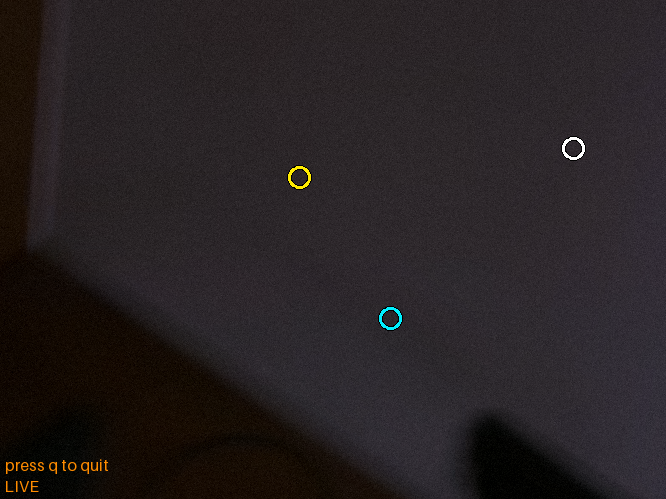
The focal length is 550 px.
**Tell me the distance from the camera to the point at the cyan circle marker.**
35.5 cm.

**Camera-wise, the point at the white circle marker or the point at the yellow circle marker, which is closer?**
The point at the white circle marker.

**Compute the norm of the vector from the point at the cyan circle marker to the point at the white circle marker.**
14.9 cm.

